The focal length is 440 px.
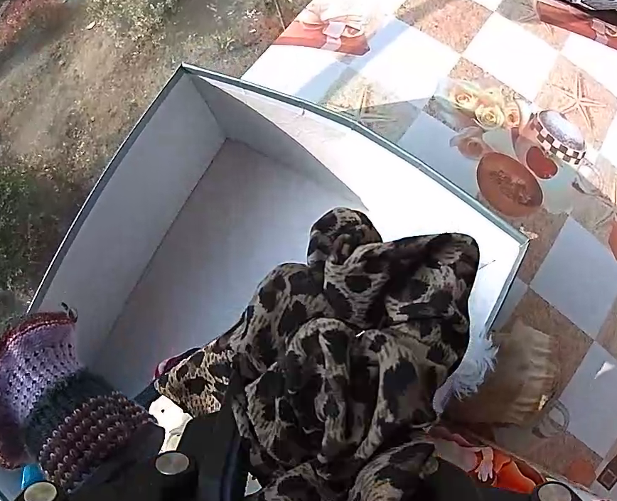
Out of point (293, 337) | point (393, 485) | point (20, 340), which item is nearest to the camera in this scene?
point (393, 485)

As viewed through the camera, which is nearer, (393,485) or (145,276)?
(393,485)

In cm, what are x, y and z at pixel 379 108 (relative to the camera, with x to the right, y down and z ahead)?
(5.2, -10.4, 30.6)

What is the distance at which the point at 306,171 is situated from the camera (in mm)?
293

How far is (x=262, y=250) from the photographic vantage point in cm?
29.4

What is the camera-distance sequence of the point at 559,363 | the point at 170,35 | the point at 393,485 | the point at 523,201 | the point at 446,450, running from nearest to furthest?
the point at 393,485
the point at 446,450
the point at 559,363
the point at 523,201
the point at 170,35

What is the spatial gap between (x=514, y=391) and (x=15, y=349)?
0.247m

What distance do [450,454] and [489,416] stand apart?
0.048 m

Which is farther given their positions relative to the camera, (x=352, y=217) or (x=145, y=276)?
(x=145, y=276)

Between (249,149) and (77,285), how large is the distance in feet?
0.498

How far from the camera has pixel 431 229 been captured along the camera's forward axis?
0.256 meters

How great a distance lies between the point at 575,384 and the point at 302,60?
31.3 cm

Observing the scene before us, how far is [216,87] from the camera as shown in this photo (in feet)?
0.750

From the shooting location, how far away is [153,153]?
23.9 centimetres

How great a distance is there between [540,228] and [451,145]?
87 millimetres

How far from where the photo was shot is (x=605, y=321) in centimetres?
25.8

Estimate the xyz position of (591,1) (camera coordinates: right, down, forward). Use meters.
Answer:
(0.241, -0.214, 0.272)

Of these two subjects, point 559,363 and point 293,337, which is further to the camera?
point 559,363

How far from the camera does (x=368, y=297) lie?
0.314 feet

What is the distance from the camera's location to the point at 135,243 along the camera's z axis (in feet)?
0.894

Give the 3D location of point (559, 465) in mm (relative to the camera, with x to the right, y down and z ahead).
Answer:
(177, 148, 244)

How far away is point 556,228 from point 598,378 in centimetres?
11.2

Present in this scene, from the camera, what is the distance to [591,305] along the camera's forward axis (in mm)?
262
